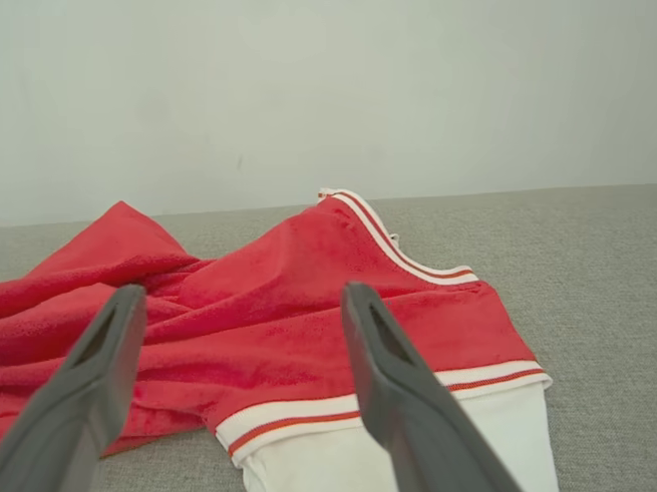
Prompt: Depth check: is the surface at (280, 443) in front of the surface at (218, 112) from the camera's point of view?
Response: yes

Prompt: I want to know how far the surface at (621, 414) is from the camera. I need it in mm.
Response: Somewhere near 234 mm.

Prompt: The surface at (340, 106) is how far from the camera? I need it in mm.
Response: It's roughly 627 mm from the lens.

